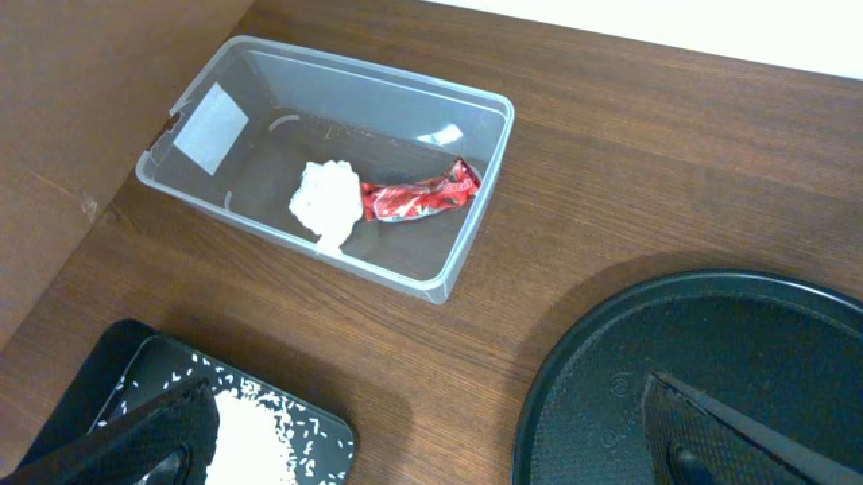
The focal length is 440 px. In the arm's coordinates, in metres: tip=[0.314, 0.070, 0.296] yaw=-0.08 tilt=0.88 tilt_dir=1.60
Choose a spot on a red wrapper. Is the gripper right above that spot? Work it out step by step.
Red wrapper: pixel (406, 201)
Spot straight below the gripper: (478, 427)
Error right in the image ~ -0.063 m
Error up in the image ~ 0.205 m
Image right, in the arm's axes = (cos(yaw), sin(yaw)) = (cos(-0.08), sin(-0.08)) = (0.997, -0.080)
Image up, in the arm's axes = (-sin(yaw), cos(yaw)) = (0.080, 0.997)
Move = error right * image right + error up * image up = -0.063 * (0.997, -0.080) + 0.205 * (0.080, 0.997) = (-0.046, 0.209) m
Goal = tip + move = (0.314, 0.070) + (-0.046, 0.209) = (0.268, 0.279) m
Distance to move = sqrt((-0.046)**2 + 0.209**2) = 0.214 m
Lined up (within 0.02 m)? 0.214 >= 0.02, so no
